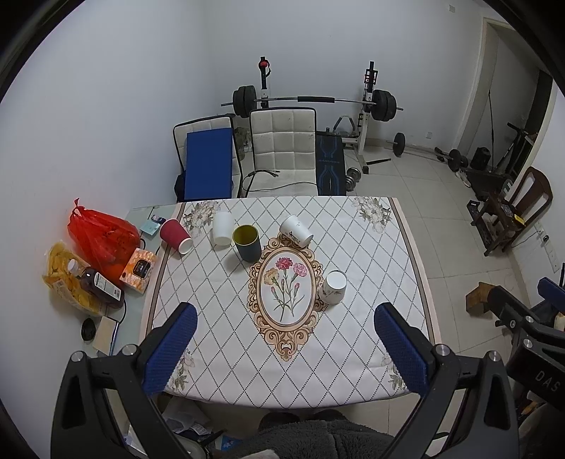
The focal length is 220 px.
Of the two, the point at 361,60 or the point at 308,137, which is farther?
the point at 361,60

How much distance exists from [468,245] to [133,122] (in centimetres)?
258.2

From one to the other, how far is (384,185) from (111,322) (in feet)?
7.30

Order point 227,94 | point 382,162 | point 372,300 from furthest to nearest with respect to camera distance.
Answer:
point 382,162 > point 227,94 > point 372,300

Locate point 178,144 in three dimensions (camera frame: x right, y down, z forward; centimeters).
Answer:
(-69.3, -61.0, 118.6)

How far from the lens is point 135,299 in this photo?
567 mm

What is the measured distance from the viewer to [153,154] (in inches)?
37.58

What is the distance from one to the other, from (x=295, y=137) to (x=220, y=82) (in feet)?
4.24

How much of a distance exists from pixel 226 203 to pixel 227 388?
0.63 meters

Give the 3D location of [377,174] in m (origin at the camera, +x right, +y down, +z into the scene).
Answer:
(0.941, -0.651, 1.994)

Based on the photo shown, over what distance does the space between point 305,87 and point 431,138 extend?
1.75 m

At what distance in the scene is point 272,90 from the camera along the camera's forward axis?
1.82 m

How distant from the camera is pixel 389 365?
0.44m

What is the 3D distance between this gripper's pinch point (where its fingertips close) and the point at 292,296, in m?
0.46

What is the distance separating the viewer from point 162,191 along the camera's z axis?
43.29 inches

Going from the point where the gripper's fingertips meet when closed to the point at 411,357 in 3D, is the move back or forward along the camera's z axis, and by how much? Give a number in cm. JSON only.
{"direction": "back", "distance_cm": 6.4}

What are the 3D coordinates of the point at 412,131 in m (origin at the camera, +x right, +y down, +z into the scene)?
(1.577, -1.320, 2.097)

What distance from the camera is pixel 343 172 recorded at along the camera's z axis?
1.78m

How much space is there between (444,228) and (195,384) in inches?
82.02

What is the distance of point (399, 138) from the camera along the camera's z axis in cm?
210.1

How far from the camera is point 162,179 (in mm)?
1085

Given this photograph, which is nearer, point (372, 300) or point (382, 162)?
point (372, 300)

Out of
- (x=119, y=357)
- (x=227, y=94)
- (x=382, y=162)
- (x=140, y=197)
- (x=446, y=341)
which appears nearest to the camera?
(x=119, y=357)

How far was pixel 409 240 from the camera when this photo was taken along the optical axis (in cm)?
65.6

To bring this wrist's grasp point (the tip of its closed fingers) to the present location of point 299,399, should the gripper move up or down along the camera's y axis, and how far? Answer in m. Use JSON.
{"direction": "down", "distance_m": 0.348}

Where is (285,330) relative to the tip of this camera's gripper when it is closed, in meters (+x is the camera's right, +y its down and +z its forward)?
(0.001, 0.201, 0.388)
